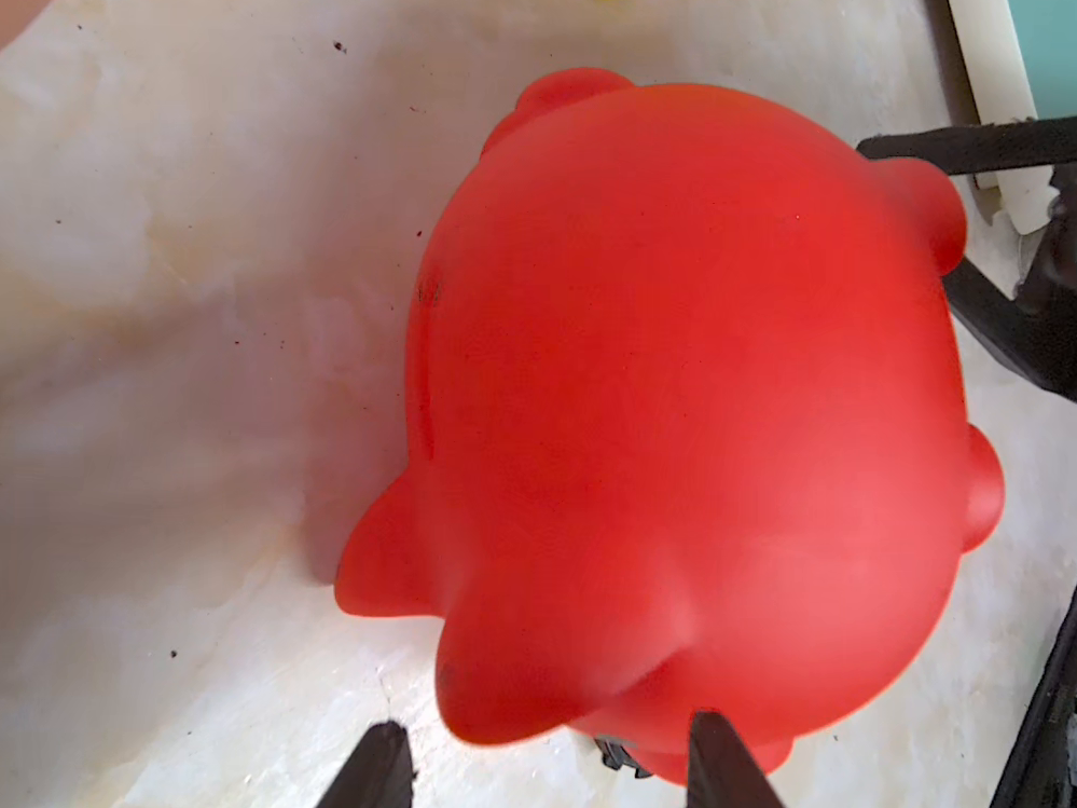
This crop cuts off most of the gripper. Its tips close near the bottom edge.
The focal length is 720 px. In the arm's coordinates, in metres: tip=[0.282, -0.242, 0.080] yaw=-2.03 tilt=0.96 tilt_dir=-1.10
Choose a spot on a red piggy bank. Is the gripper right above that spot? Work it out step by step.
Red piggy bank: pixel (694, 497)
Where the gripper would land: (318, 686)
Offset right in the picture ≈ 0.011 m
Offset up in the picture ≈ 0.032 m
Picture right, in the arm's axes = (cos(yaw), sin(yaw)) = (cos(-2.03), sin(-2.03)) = (-0.443, -0.896)
Picture up, in the arm's axes = (-sin(yaw), cos(yaw)) = (0.896, -0.443)
Move = offset right × picture right + offset up × picture up = 0.011 × (-0.443, -0.896) + 0.032 × (0.896, -0.443) = (0.024, -0.024) m
Target = tip + move = (0.282, -0.242) + (0.024, -0.024) = (0.306, -0.266) m
Length of the move = √(0.024² + (-0.024)²) = 0.034 m
Lined up (within 0.02 m)? 0.034 ≥ 0.02, so no
